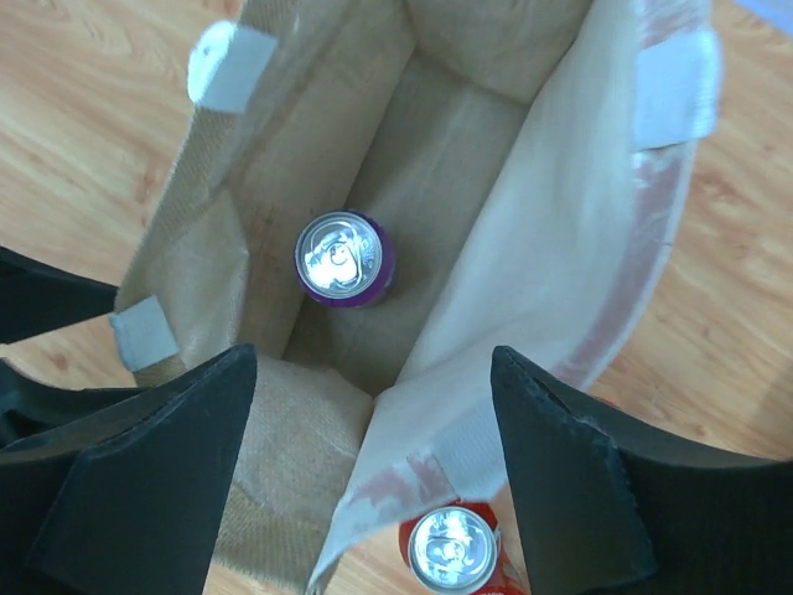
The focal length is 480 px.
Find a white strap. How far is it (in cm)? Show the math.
Location: (678, 71)
Endpoints: (678, 35), (678, 143)
Span in pixels = 143 − 35 = 108 px
Actual span ≈ 4.2 cm
Depth = focal length × actual span ÷ span in pixels = 480 × 4.2 ÷ 108 = 18.7 cm
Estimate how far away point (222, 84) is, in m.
0.21
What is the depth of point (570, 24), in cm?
29.4
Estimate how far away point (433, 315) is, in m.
0.41
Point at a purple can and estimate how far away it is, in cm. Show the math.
Location: (345, 260)
Endpoints: (295, 259), (394, 259)
Span in pixels = 394 − 295 = 99 px
Actual span ≈ 6.3 cm
Depth = focal length × actual span ÷ span in pixels = 480 × 6.3 ÷ 99 = 30.5 cm
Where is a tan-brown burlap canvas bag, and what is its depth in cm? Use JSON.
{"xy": [516, 136], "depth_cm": 41.0}
